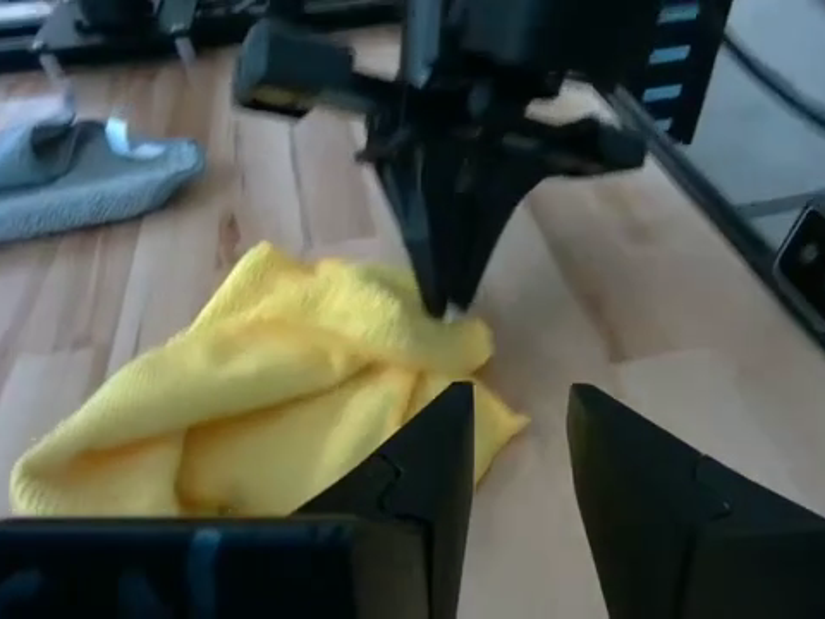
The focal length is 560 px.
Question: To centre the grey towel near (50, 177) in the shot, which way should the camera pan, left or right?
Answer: left

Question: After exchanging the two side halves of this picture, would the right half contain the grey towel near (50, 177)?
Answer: yes

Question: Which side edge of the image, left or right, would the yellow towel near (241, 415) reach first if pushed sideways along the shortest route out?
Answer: left

